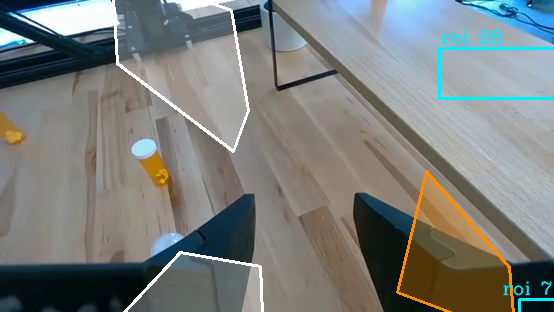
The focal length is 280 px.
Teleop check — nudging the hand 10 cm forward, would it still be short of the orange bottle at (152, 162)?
Yes
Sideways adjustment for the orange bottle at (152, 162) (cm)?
Something like 16.4 cm left.
